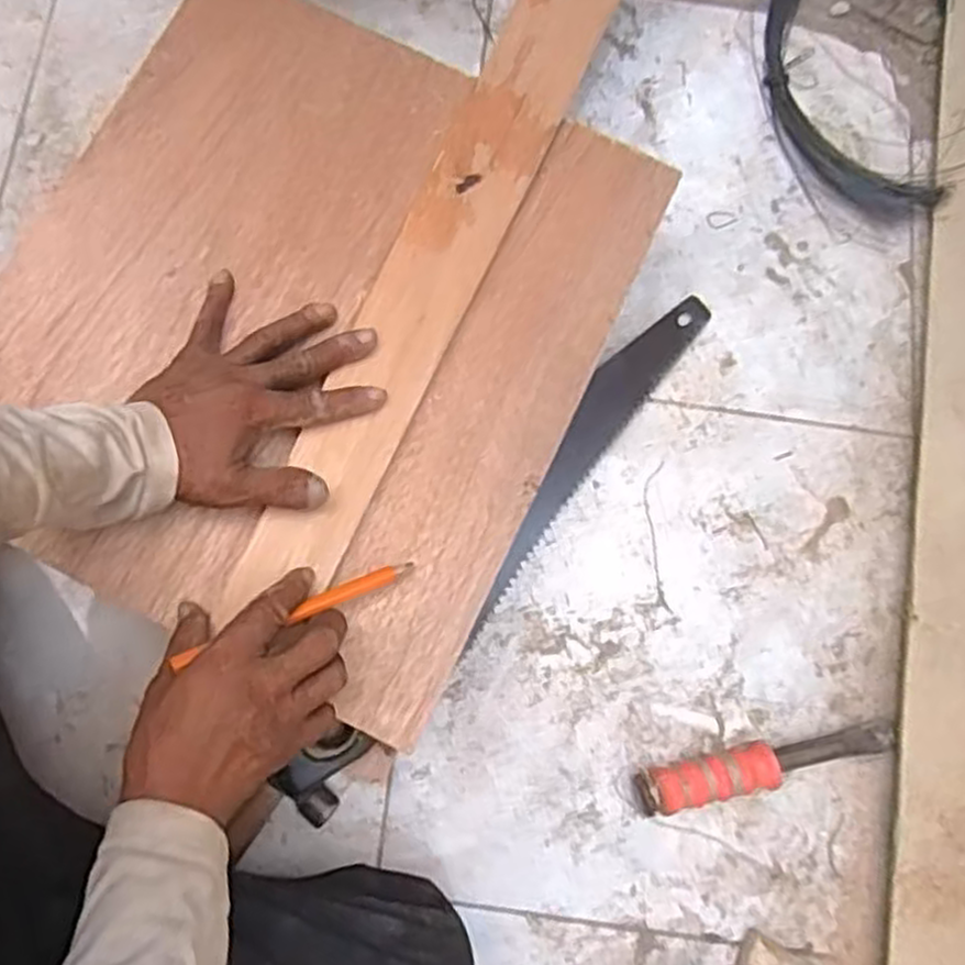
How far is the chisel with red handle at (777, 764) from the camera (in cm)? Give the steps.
Opposite edges: (638, 797), (893, 733)
Physical span ≈ 19.5 cm
Span in pixels = √((893 − 638)² + (797 − 733)²) = 263 px
Focal length ≈ 840 px
Depth = focal length × physical span ÷ span in pixels = 840 × 19.5 ÷ 263 = 62.3 cm
